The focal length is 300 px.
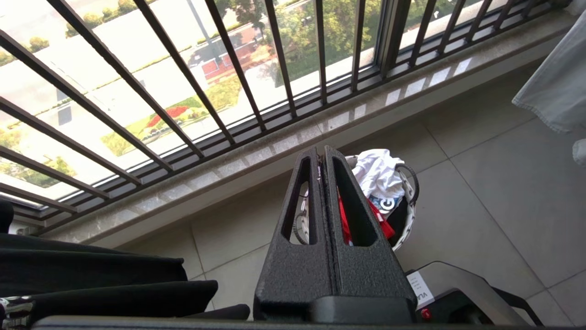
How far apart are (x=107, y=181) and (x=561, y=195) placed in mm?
1895

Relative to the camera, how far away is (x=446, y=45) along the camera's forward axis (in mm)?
1202

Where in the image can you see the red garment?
(387, 227)

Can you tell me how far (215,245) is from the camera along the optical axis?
1.38m

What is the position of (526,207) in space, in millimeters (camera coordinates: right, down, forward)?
(1002, 161, 1255)

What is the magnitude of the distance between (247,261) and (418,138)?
990mm

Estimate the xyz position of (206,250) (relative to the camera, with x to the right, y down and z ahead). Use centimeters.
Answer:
(-40.2, 37.6, 138.0)

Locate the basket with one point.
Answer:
[410, 211]

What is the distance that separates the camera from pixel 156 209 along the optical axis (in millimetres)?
1189

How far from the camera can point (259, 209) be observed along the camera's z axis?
141.5cm

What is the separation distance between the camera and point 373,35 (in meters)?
1.13

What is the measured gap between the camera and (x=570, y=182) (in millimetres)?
1266

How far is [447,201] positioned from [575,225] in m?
0.50

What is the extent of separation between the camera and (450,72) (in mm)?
1240

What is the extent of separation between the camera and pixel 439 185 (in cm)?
133.6

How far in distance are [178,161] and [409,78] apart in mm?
1016
